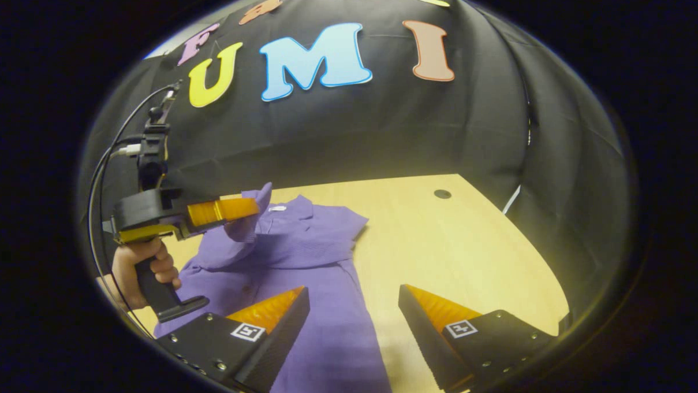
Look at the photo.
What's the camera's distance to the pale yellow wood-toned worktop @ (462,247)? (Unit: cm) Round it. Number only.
31
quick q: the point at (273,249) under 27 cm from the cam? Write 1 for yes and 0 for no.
0
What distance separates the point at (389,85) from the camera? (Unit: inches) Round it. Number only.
17
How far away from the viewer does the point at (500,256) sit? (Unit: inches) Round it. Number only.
10
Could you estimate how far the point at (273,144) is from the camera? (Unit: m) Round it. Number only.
0.56
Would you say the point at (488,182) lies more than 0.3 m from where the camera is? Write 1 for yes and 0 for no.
1
